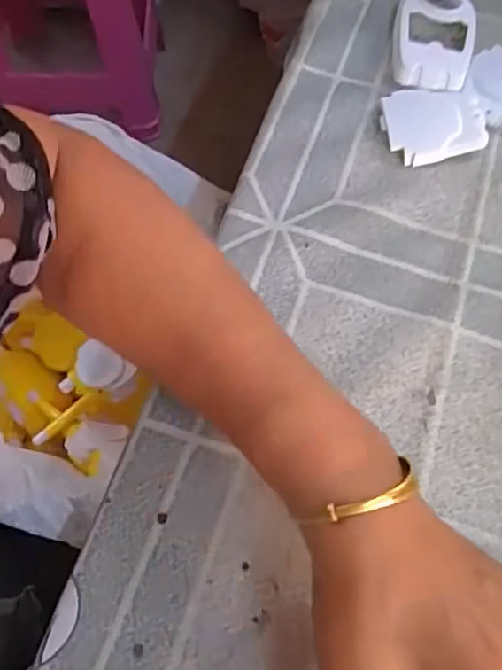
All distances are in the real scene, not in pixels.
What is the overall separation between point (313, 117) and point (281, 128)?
0.075 feet

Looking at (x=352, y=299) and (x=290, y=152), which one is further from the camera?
(x=290, y=152)

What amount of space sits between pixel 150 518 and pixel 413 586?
13.7cm

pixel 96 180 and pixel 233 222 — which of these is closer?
pixel 96 180

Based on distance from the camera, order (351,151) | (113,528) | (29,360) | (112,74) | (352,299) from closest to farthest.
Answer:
(113,528) → (352,299) → (351,151) → (29,360) → (112,74)

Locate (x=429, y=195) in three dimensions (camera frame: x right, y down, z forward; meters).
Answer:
(0.110, -0.086, 0.358)

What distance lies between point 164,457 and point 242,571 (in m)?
0.066

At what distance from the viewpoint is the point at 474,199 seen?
0.357m

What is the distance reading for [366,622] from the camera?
20.0 cm

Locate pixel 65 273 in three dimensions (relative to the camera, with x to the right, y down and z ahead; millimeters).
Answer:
(-82, -27, 267)

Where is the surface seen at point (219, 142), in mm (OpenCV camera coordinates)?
(-65, -394, 1207)

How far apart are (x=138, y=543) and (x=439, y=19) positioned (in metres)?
0.380

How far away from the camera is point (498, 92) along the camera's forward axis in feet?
1.240

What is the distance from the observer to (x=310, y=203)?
0.359 metres

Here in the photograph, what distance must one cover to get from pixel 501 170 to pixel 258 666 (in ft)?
1.005

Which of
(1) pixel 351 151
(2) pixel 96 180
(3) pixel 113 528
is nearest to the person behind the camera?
(2) pixel 96 180

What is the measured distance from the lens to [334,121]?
0.384 metres

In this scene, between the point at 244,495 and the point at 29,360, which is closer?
the point at 244,495

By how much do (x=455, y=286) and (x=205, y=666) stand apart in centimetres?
23.1

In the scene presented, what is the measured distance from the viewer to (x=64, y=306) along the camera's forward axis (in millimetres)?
285

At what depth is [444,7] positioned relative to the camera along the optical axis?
39.6 centimetres

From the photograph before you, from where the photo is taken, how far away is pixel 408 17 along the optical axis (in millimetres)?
394

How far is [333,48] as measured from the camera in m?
0.397
